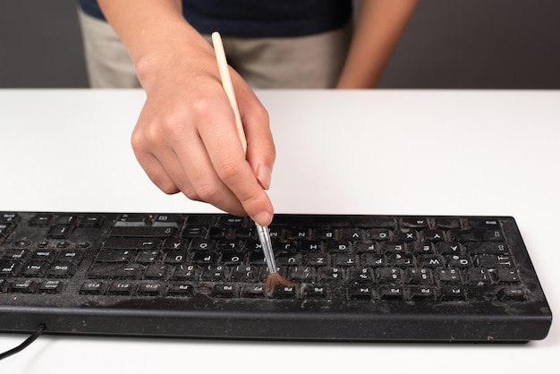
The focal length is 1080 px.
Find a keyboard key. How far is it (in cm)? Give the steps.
Pixel: (143, 232)
Edge pixels: (111, 232), (176, 231)
Size in the image = sqrt((176 - 111)^2 + (232 - 231)^2) = 65 px
Physical size ≈ 4.9 cm
Depth = focal length * physical size / size in the image = 1080 * 4.9 / 65 = 81.4 cm
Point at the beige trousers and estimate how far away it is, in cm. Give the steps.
Pixel: (239, 52)
Edge pixels: (86, 55), (343, 60)
Size in the image = sqrt((343 - 86)^2 + (60 - 55)^2) = 257 px
Physical size ≈ 32.8 cm
Depth = focal length * physical size / size in the image = 1080 * 32.8 / 257 = 137.8 cm
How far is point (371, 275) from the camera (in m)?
0.75
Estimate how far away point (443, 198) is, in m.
0.89
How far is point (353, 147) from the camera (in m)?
0.97
